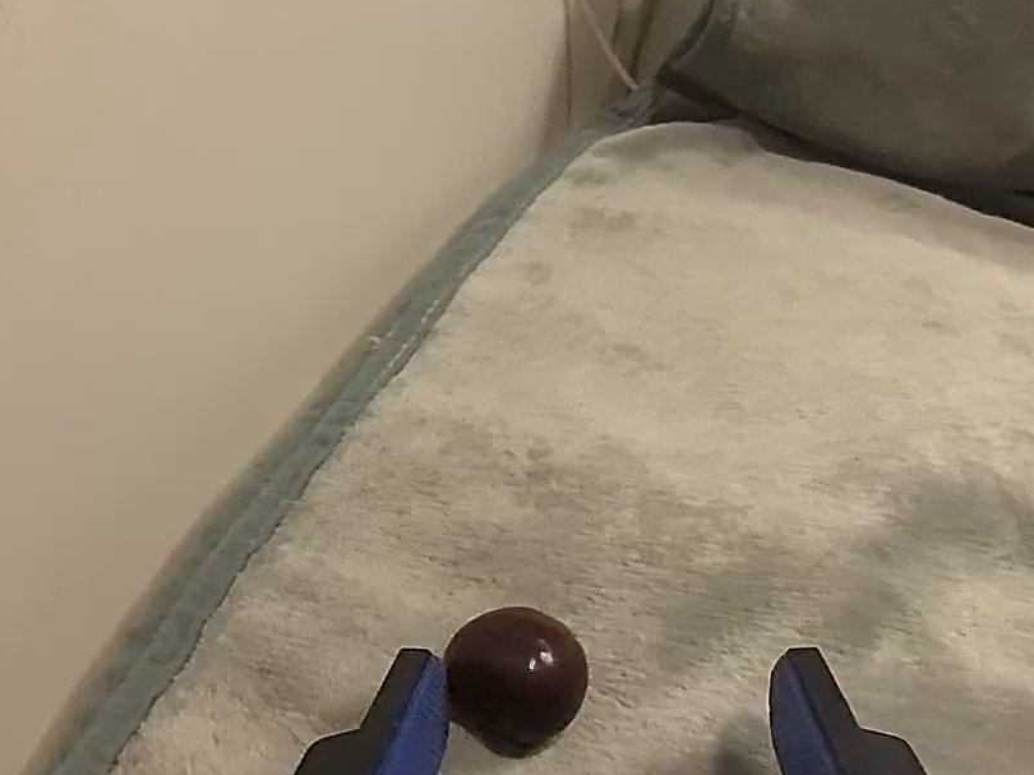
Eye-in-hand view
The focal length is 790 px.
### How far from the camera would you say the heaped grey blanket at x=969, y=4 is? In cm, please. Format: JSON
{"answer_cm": 28.2}

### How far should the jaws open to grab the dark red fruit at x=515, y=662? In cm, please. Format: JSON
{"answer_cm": 2.2}

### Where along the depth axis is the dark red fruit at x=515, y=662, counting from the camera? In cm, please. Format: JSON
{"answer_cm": 11.3}

